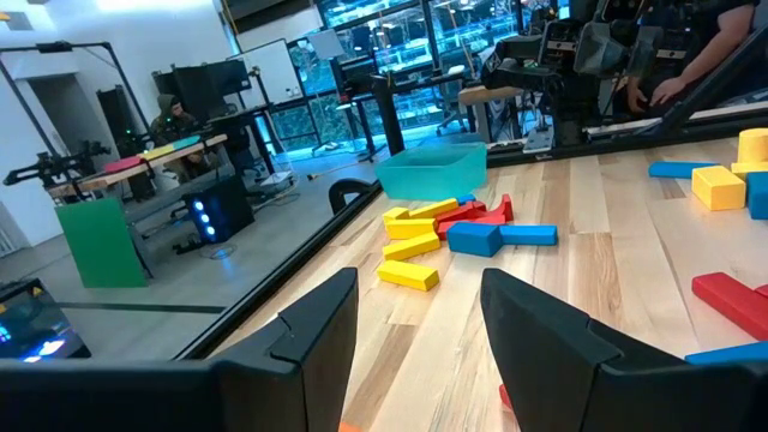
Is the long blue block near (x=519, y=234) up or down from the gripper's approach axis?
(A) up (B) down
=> (B)
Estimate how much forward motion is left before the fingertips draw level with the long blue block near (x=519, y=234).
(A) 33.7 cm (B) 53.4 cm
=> (A)
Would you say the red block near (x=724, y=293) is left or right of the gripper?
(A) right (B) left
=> (A)
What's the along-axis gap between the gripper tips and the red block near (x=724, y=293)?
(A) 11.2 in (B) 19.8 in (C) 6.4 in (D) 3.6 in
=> (C)
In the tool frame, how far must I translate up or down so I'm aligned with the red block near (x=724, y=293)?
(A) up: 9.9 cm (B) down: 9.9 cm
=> (B)
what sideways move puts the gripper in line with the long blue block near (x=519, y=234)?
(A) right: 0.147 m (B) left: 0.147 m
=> (A)
